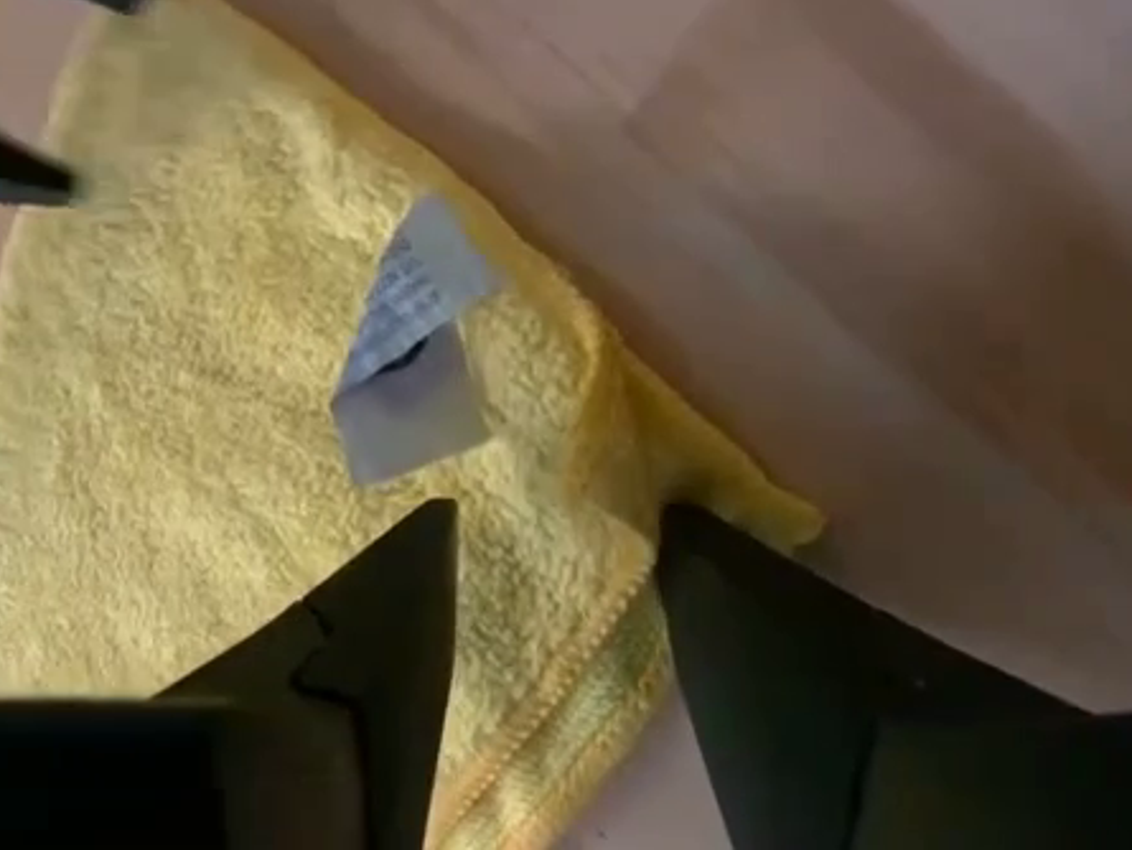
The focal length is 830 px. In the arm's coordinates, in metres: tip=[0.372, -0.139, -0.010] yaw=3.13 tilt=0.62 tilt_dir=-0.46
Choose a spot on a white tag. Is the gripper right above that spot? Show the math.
White tag: pixel (408, 418)
Where the gripper would land: (579, 543)
Offset right in the picture ≈ -0.027 m
Offset up in the picture ≈ 0.016 m
Picture right, in the arm's axes = (cos(yaw), sin(yaw)) = (cos(3.13), sin(3.13)) = (-1.000, 0.012)
Picture up, in the arm's axes = (-sin(yaw), cos(yaw)) = (-0.012, -1.000)
Move = offset right · picture right + offset up · picture up = -0.027 · (-1.000, 0.012) + 0.016 · (-0.012, -1.000) = (0.027, -0.016) m
Target = tip + move = (0.372, -0.139) + (0.027, -0.016) = (0.399, -0.155) m
Distance to move = √(0.027² + (-0.016)²) = 0.031 m
Lined up (within 0.02 m)? 0.031 ≥ 0.02, so no
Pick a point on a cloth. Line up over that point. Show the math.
Cloth: pixel (148, 507)
Where the gripper would land: (579, 543)
Offset right in the picture ≈ -0.084 m
Offset up in the picture ≈ -0.004 m
Picture right, in the arm's axes = (cos(yaw), sin(yaw)) = (cos(3.13), sin(3.13)) = (-1.000, 0.012)
Picture up, in the arm's axes = (-sin(yaw), cos(yaw)) = (-0.012, -1.000)
Move = offset right · picture right + offset up · picture up = -0.084 · (-1.000, 0.012) + (-0.004) · (-0.012, -1.000) = (0.084, 0.003) m
Target = tip + move = (0.372, -0.139) + (0.084, 0.003) = (0.456, -0.136) m
Distance to move = √(0.084² + 0.003²) = 0.084 m
Lined up to begin with (within 0.02 m)? 0.084 ≥ 0.02, so no
